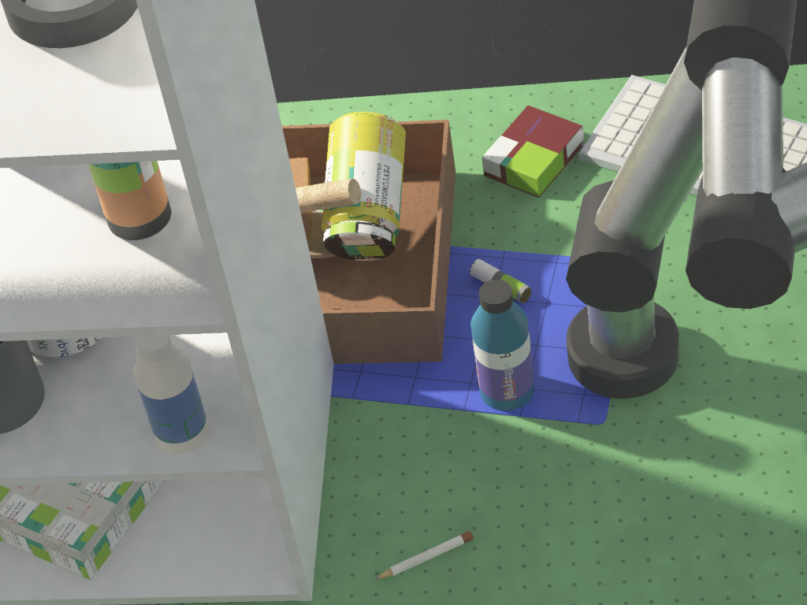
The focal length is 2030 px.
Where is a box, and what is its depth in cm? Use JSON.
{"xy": [533, 150], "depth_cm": 209.9}
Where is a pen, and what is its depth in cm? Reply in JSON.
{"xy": [427, 554], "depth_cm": 180.3}
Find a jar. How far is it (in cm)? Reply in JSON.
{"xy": [378, 179], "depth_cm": 197.1}
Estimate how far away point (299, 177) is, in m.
2.023
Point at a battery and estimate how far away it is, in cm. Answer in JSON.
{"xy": [493, 272], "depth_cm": 200.3}
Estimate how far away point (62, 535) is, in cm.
180.3
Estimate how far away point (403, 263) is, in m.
2.047
